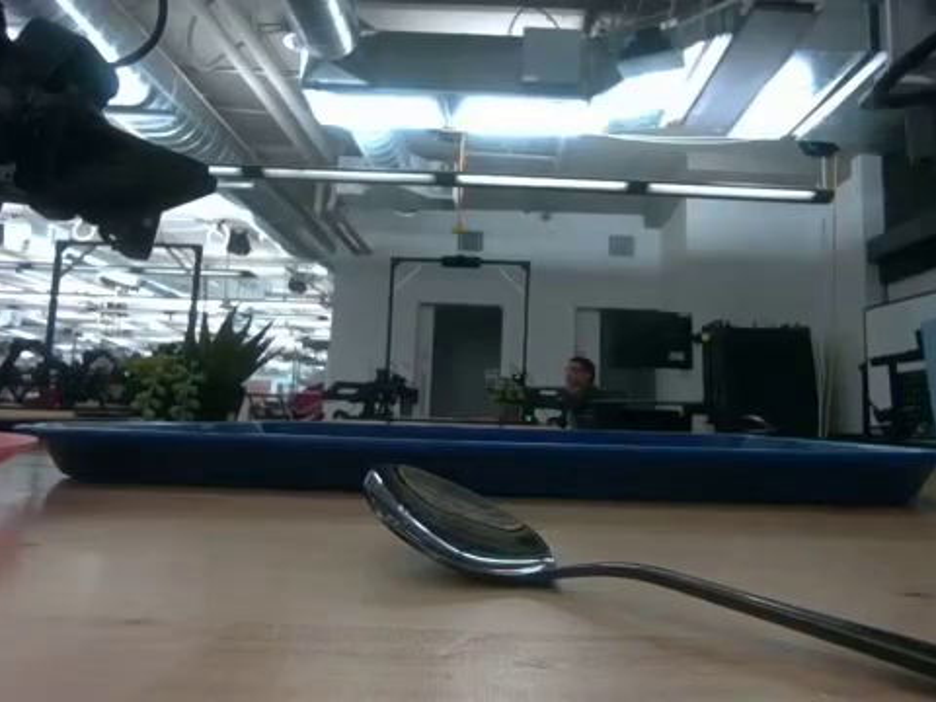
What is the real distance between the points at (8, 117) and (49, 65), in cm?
6.0
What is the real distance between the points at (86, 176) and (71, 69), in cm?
8.6
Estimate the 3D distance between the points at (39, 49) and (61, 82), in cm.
1.9
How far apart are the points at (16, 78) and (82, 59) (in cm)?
4.1
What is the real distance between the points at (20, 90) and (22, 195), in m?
0.06
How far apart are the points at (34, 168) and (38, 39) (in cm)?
8.4
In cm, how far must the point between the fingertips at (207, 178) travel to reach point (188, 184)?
1.2
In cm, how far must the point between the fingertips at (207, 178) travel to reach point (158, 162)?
2.7
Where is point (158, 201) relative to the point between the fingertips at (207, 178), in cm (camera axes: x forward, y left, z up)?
0.2, 3.1, -1.4
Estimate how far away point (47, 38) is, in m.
0.38
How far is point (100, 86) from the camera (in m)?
0.42
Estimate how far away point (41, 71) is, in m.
0.37
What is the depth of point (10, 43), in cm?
32.1
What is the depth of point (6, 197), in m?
0.38
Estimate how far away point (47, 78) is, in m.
0.38
